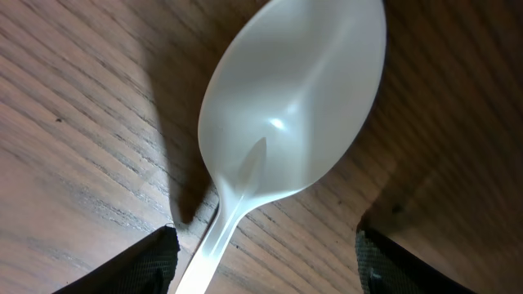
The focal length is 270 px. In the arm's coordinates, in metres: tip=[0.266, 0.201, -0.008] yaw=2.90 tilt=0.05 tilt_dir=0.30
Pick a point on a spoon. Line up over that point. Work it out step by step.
Spoon: at (292, 86)
Where the gripper would land: (261, 232)
Gap right in the image ≈ 0.009 m
Gap up in the image ≈ 0.057 m
Image right, in the arm's axes = (cos(yaw), sin(yaw)) = (cos(2.90), sin(2.90)) = (-0.971, 0.239)
Image up, in the arm's axes = (-sin(yaw), cos(yaw)) = (-0.239, -0.971)
Move = gap right × image right + gap up × image up = 0.009 × (-0.971, 0.239) + 0.057 × (-0.239, -0.971) = (-0.022, -0.053) m
New position = tip + move = (0.266, 0.201) + (-0.022, -0.053) = (0.244, 0.148) m
Distance to move = √((-0.022)² + (-0.053)²) = 0.057 m
Lined up before moving (within 0.02 m)? 0.057 ≥ 0.02, so no
